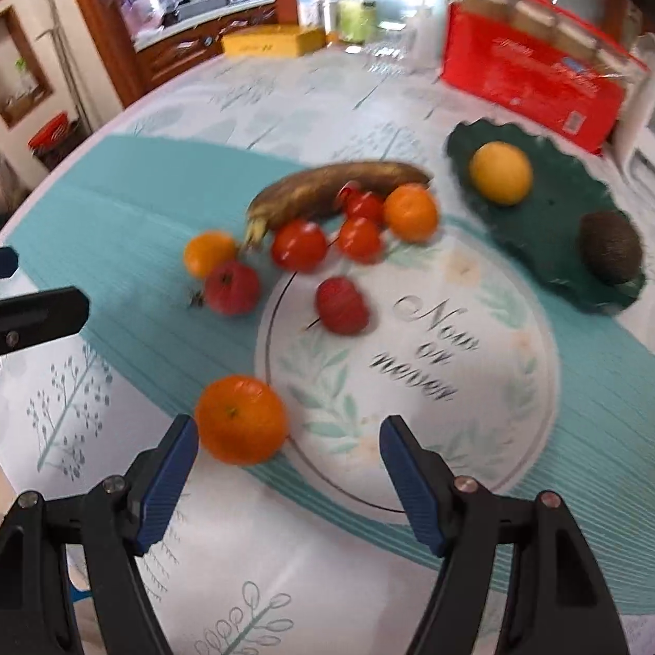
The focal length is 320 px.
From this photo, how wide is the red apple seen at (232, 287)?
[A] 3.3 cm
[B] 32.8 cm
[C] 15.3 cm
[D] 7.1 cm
A
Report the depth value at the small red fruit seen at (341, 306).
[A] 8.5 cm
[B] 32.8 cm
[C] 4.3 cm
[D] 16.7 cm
D
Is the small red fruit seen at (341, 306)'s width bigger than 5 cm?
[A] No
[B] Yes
A
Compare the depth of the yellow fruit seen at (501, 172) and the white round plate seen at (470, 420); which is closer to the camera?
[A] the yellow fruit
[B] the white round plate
B
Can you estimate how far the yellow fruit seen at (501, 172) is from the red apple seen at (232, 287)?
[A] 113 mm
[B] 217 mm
B
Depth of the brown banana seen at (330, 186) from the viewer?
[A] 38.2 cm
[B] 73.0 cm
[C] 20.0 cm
C
